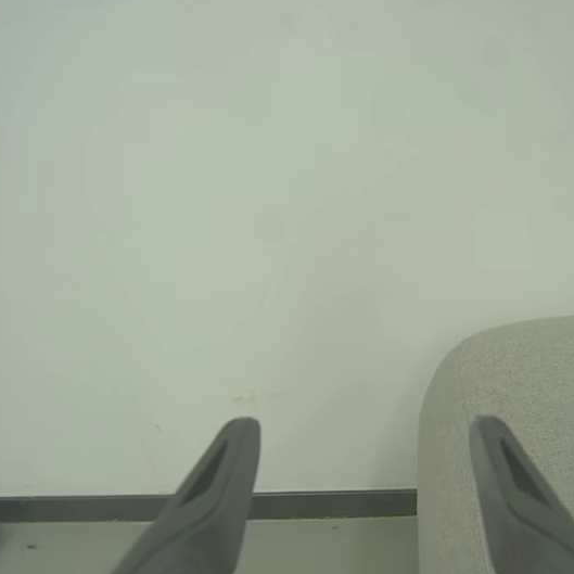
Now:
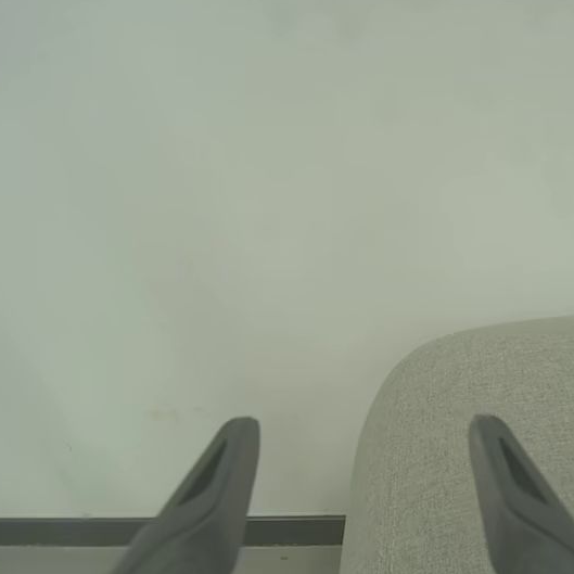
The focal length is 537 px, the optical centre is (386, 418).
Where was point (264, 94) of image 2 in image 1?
[358, 151]
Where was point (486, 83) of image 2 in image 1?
[521, 146]
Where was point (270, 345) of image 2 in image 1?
[343, 341]
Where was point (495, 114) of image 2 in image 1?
[527, 168]
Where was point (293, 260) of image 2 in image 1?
[368, 274]
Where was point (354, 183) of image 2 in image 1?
[420, 216]
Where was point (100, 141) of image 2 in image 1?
[228, 181]
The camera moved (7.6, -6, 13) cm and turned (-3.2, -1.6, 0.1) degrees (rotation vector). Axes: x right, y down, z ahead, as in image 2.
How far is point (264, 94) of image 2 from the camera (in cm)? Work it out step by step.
Same point in image 1: (358, 151)
Lens distortion: small
Without the rotation = (358, 151) rotated by (3.2, 1.6, -0.1) degrees = (372, 113)
Shift in x = 372 − 264 = 108 px
Pixels from centre = 372 − 386 = -14 px
Depth = (focal length × move right − pixels from centre × move ahead) ÷ shift = (537 × 7.6 − (-14) × 13) ÷ 108 = (4081.2 − (-182)) ÷ 108 = 4263.2 ÷ 108 = 39.5 cm
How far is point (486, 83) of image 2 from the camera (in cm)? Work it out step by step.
Same point in image 1: (521, 146)
Lens distortion: small
Without the rotation = (521, 146) rotated by (3.2, 1.6, -0.1) degrees = (541, 105)
Shift in x = 541 − 486 = 55 px
Pixels from centre = 541 − 386 = 155 px
Depth = (focal length × move right − pixels from centre × move ahead) ÷ shift = (537 × 7.6 − 155 × 13) ÷ 55 = (4081.2 − 2015) ÷ 55 = 2066.2 ÷ 55 = 37.6 cm
